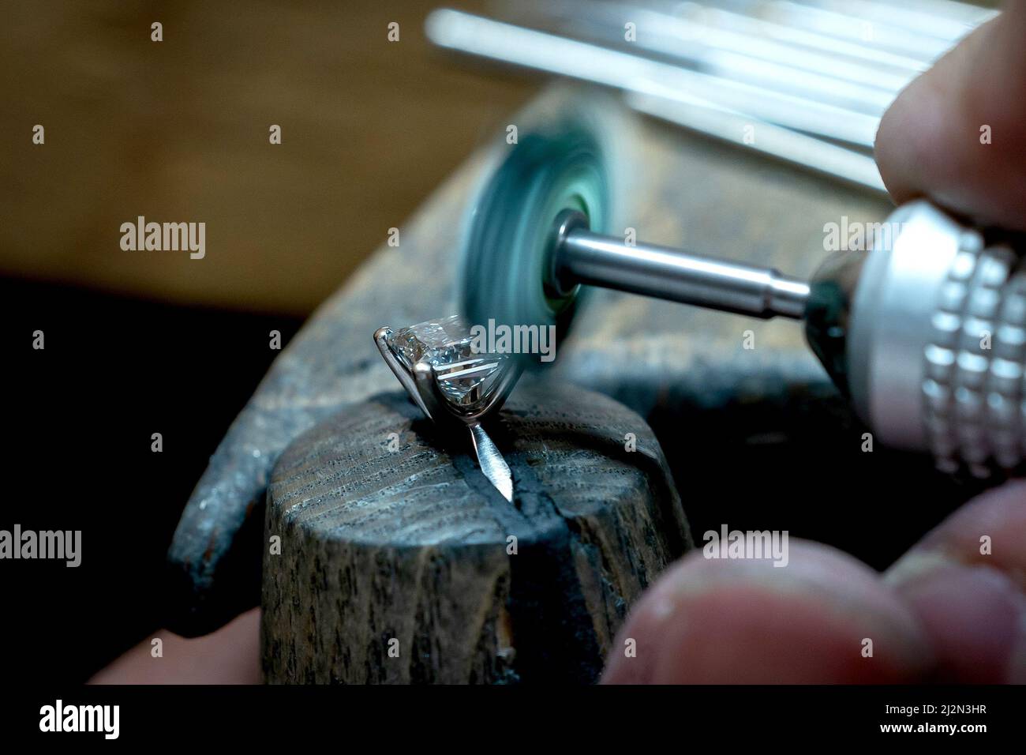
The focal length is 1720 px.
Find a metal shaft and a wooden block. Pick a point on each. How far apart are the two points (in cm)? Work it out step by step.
Metal shaft: at (674, 276), depth ≈ 11.6 cm
Wooden block: at (462, 542), depth ≈ 10.7 cm
Gap in the image plane ≈ 2.2 cm
Depth gap = 11.6 − 10.7 = 0.9 cm
Total distance = √(gap in the image plane² + depth gap²) = √(2.2² + 0.9²) = 2.4 cm
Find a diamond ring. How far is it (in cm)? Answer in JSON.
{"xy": [454, 383], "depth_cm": 11.9}
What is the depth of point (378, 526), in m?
0.109
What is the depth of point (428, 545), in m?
0.107
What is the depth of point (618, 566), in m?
0.111
